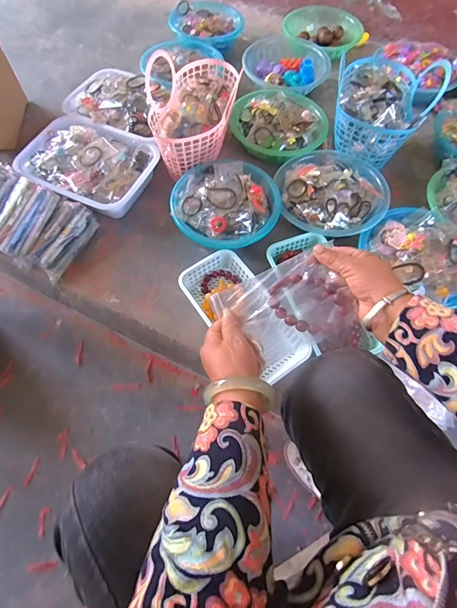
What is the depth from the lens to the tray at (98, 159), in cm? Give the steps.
Opposite edges: (36, 136), (146, 187)
Physical span parallel to the image plane ~ 27.7 cm
Apparent span = sqrt((146 - 36)**2 + (187 - 136)**2) = 121 px
Focal length ~ 350 px
Depth = focal length * physical span / apparent span = 350 * 27.7 / 121 = 80.1 cm
